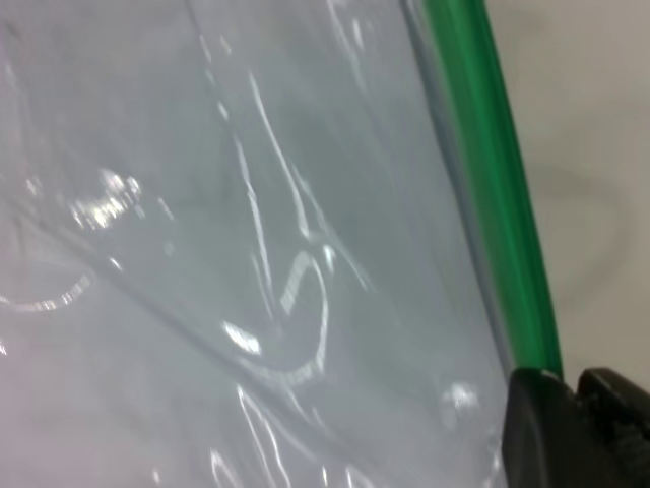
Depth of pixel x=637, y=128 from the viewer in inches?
Pixel x=637, y=128 appears at a camera distance of 7.5 inches.
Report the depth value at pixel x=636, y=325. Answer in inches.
In this image, the depth of pixel x=636, y=325 is roughly 7.0 inches.
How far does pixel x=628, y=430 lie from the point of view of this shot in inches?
The distance between the camera and pixel x=628, y=430 comes out to 4.0 inches.
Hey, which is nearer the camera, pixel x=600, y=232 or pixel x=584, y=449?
In this photo, of pixel x=600, y=232 and pixel x=584, y=449, the one closer to the camera is pixel x=584, y=449.
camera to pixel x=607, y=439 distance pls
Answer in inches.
Judging by eye, pixel x=607, y=439 is 4.0 inches from the camera.
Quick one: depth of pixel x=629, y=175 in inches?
Relative to the camera, pixel x=629, y=175 sits at a depth of 7.4 inches.
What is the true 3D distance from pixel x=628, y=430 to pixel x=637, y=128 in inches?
The straight-line distance between pixel x=628, y=430 and pixel x=637, y=128 is 4.7 inches.
